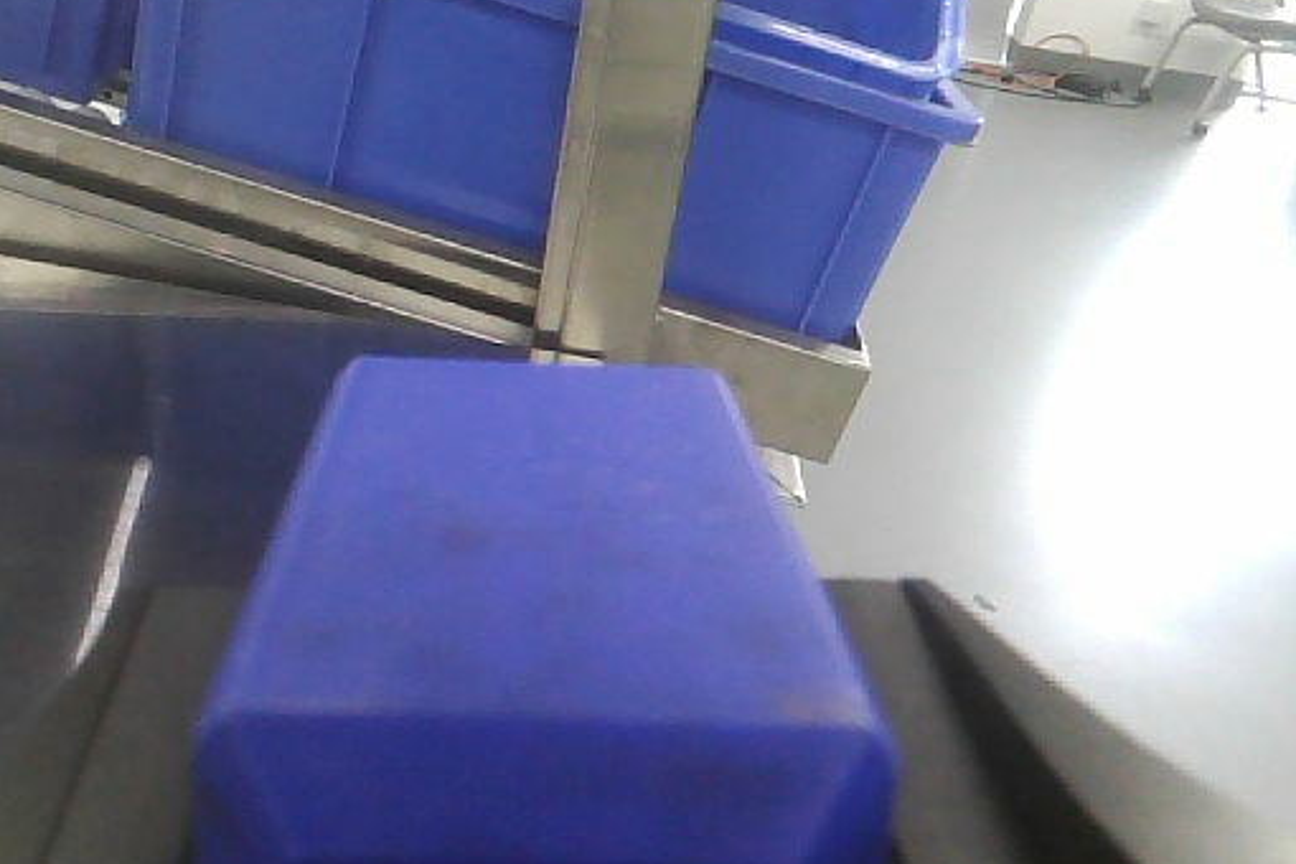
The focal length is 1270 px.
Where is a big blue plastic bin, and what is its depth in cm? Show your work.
Pixel: (540, 725)
Endpoints: (222, 669), (857, 669)
Span in pixels = 857 - 222 = 635 px
Actual span: about 3.8 cm
Distance = focal length * actual span / span in pixels = 1270 * 3.8 / 635 = 7.6 cm
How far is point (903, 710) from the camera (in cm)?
9.5
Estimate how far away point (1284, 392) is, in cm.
237.3
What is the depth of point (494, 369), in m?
0.120
